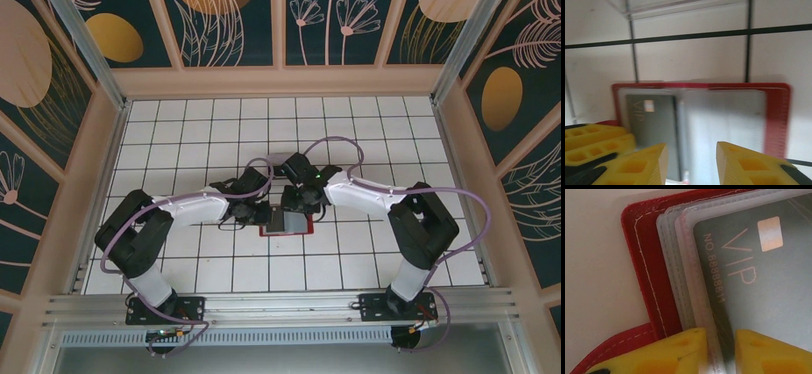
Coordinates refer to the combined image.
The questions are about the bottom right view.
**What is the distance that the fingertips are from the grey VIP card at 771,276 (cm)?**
2.9 cm

